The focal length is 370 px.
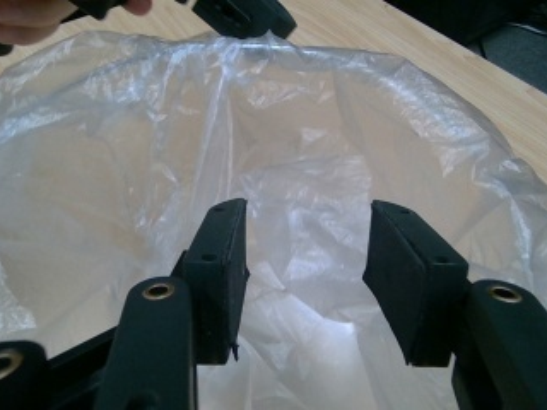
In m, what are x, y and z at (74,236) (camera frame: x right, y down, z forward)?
(-0.149, 0.024, 0.279)

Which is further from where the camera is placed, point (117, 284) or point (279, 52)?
point (117, 284)

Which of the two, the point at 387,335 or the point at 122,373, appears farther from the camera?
the point at 387,335

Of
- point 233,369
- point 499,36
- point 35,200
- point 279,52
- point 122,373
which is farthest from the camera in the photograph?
point 499,36

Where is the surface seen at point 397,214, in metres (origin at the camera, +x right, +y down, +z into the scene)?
(0.032, 0.002, 0.095)

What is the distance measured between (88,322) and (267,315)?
11.8cm

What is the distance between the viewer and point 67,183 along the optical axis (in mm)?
295

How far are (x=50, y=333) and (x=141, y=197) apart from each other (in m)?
0.112

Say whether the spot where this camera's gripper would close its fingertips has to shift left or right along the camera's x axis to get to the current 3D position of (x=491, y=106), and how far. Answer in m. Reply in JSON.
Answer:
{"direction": "right", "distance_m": 0.206}

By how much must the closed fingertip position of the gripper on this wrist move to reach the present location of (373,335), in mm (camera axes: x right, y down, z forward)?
(54, 76, 122)

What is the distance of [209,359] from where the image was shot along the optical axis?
0.075 meters

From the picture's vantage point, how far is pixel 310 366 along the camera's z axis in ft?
0.742

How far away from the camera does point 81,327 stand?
24.2cm

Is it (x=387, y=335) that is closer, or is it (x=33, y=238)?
(x=387, y=335)

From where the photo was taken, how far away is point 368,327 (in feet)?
0.780

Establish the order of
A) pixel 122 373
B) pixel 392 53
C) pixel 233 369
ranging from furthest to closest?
pixel 392 53
pixel 233 369
pixel 122 373

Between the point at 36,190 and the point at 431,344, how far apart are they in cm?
31.0

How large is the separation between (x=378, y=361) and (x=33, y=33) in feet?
0.859

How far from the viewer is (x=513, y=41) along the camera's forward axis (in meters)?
1.560

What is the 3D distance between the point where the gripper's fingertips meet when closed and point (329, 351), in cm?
14.8

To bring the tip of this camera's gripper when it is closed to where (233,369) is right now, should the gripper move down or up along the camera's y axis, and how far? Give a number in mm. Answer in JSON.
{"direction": "down", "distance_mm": 94}

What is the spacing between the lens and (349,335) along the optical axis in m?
0.236

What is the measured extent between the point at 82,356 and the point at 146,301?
0.013 meters

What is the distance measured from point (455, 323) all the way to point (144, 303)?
0.189 ft

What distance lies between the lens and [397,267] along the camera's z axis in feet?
0.273

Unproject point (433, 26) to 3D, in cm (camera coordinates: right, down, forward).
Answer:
(61.0, -68.3, 140.4)

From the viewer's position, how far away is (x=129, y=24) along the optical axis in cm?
45.1
